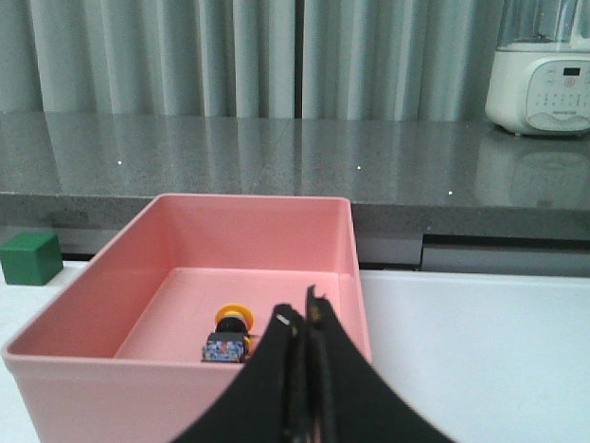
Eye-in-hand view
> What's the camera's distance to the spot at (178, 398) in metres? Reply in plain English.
The spot at (178, 398) has a depth from the camera of 0.304 meters.
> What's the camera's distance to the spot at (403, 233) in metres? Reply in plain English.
The spot at (403, 233) has a depth from the camera of 0.601 meters.
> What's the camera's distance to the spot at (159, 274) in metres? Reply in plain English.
The spot at (159, 274) has a depth from the camera of 0.564 meters.
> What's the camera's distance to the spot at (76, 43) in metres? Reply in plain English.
The spot at (76, 43) has a depth from the camera of 1.173 meters.
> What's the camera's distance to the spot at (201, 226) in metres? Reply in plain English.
The spot at (201, 226) has a depth from the camera of 0.589 meters.
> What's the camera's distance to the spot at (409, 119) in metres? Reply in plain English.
The spot at (409, 119) has a depth from the camera of 1.170 meters.
